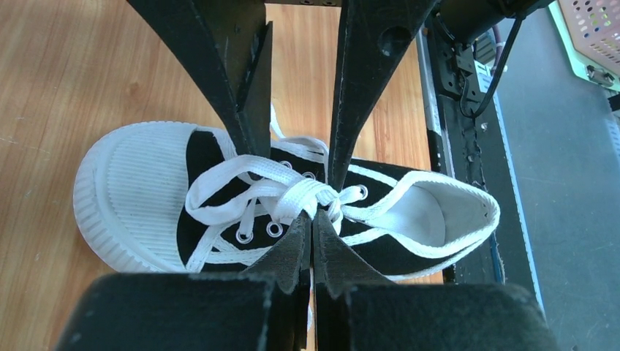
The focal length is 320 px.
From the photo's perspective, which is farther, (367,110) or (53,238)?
(53,238)

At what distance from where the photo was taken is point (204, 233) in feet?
0.513

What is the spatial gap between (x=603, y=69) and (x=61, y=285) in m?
0.890

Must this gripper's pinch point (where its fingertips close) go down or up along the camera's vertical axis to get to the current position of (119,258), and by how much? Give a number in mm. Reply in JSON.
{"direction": "down", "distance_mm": 20}

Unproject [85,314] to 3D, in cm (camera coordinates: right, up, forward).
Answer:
(-2.3, -1.3, 3.1)

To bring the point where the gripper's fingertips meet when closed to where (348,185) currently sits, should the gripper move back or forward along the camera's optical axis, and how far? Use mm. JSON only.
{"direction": "forward", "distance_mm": 27}

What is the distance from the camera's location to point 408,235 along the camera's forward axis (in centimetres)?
22.9

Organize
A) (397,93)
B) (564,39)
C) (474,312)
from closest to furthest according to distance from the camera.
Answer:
1. (474,312)
2. (397,93)
3. (564,39)

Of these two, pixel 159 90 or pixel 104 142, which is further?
pixel 159 90

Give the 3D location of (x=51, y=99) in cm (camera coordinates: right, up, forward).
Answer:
(-15.0, 4.5, 17.7)

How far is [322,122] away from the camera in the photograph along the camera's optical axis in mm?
264

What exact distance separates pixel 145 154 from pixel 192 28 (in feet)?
0.293

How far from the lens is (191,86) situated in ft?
0.717

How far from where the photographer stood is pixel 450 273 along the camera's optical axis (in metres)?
0.291

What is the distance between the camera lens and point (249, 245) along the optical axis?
6.42 inches

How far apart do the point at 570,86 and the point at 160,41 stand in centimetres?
64.3

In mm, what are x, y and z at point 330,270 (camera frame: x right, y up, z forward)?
(4, -24, 81)

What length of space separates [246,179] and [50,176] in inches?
4.23

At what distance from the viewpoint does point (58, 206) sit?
0.165m

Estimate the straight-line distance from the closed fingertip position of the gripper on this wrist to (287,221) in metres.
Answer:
0.018

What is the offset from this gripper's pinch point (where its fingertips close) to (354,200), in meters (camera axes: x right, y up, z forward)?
(0.023, 0.005, 0.022)

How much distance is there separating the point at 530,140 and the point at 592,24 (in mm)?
351

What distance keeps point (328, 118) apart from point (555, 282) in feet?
1.066

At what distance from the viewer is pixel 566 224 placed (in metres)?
0.407

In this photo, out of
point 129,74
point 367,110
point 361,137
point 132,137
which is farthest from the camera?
point 361,137

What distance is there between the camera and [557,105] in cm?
49.4
